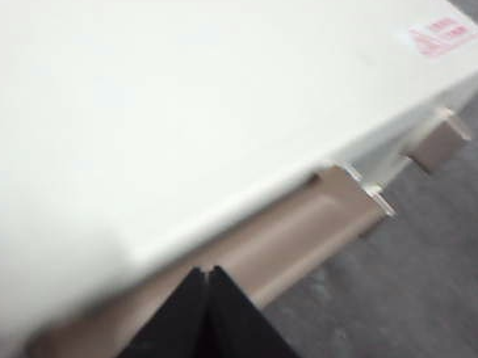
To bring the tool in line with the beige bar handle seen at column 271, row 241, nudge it right.
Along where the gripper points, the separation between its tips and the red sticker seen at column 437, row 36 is 19 centimeters.
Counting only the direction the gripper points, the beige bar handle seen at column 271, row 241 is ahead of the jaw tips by 7 centimeters.
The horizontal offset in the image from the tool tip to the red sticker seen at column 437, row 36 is 11 centimeters to the right.
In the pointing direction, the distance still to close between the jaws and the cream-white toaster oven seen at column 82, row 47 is 10 centimeters.
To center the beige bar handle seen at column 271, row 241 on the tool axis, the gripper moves 2 centimeters to the right and 3 centimeters down.
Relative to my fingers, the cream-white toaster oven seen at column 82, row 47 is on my left.
